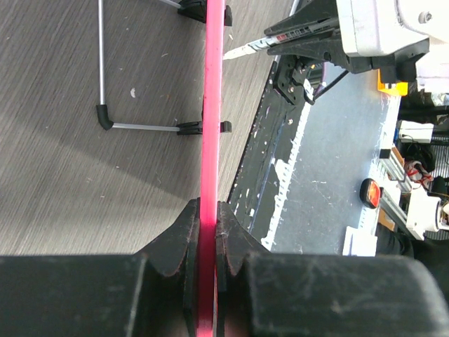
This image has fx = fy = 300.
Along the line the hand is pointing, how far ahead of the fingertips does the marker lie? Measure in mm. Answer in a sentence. It's 196 millimetres.
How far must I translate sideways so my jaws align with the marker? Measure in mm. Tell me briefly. 54 millimetres to the right, approximately.
